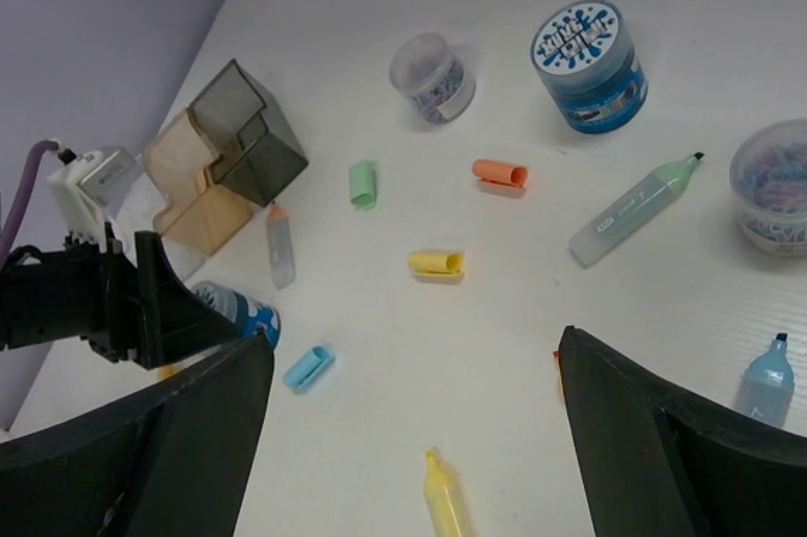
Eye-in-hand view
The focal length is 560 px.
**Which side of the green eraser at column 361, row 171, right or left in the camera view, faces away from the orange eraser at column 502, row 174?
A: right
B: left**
B

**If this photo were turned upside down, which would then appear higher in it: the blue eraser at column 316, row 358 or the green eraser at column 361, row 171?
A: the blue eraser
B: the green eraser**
A

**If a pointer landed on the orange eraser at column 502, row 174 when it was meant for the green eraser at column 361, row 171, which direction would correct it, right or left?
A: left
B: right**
A

